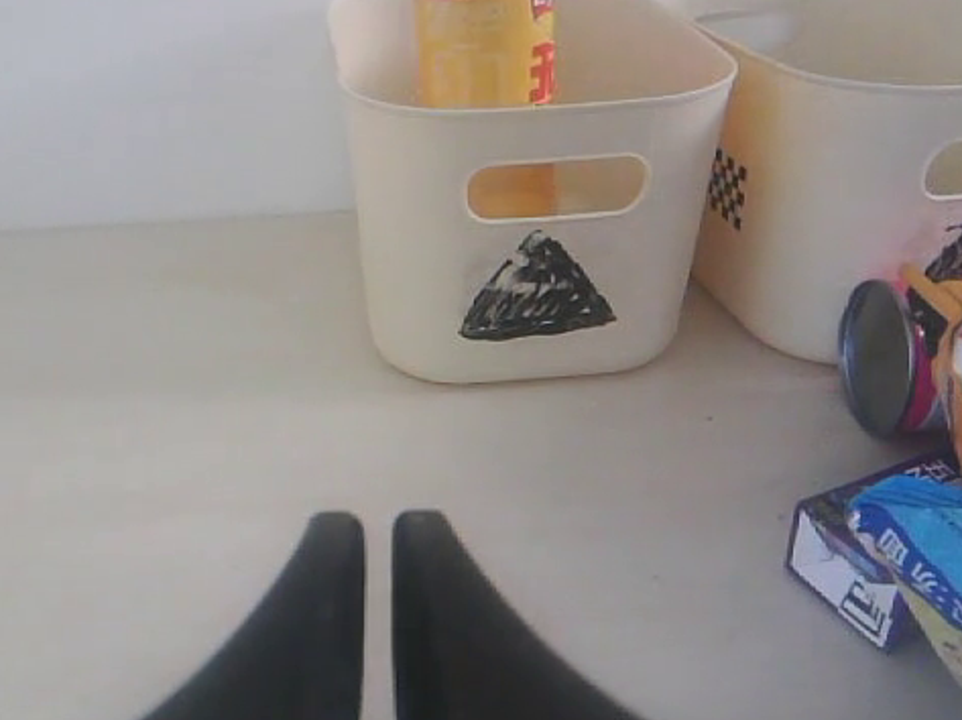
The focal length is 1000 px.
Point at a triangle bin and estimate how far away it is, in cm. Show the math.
Position in the image: (428, 214)
Edge pixels: (354, 191), (711, 170)
Size in pixels = sqrt((711 - 354)^2 + (191 - 170)^2) = 358 px
Physical size ≈ 15.7 cm
Distance from the camera = focal length * physical size / size in pixels = 1000 * 15.7 / 358 = 43.9 cm
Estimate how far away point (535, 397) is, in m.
0.486
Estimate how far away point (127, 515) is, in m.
0.420
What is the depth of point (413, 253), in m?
0.445
